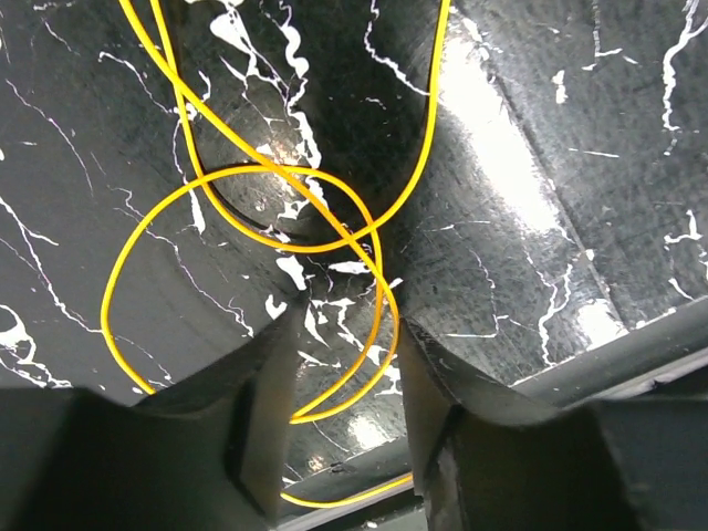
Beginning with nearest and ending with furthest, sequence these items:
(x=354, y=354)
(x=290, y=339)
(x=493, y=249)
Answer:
1. (x=290, y=339)
2. (x=493, y=249)
3. (x=354, y=354)

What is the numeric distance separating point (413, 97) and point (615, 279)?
92 millimetres

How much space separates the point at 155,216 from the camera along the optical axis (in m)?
0.146

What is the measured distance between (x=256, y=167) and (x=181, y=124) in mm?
26

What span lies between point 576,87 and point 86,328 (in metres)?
0.190

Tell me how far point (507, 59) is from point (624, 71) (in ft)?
0.106

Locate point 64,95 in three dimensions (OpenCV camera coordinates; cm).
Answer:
(-8.8, -5.3, 13.0)

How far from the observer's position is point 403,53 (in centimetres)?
11.9

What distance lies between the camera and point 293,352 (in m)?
0.103

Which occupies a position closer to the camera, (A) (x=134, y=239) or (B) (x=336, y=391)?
(A) (x=134, y=239)

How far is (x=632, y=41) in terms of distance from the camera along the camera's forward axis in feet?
0.374

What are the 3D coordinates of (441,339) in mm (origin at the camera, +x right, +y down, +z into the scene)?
(32, 26, 161)

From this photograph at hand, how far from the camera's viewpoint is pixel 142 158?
0.137 meters

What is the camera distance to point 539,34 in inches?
4.51

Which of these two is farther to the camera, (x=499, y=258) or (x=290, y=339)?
(x=499, y=258)

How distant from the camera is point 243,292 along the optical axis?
0.157 meters

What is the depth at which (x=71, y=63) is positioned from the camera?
4.94 inches

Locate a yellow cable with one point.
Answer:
(378, 291)
